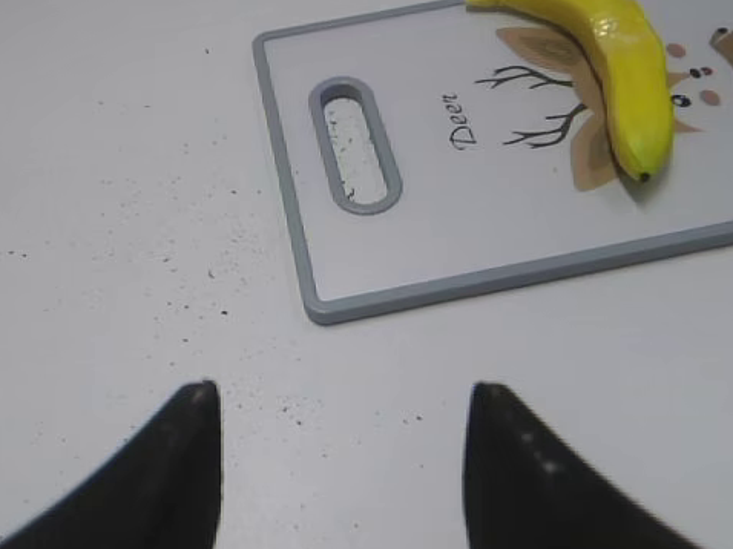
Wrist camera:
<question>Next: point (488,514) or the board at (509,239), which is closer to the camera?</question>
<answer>point (488,514)</answer>
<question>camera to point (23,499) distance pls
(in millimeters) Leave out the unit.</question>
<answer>328</answer>
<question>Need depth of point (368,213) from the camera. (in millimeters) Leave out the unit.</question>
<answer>399</answer>
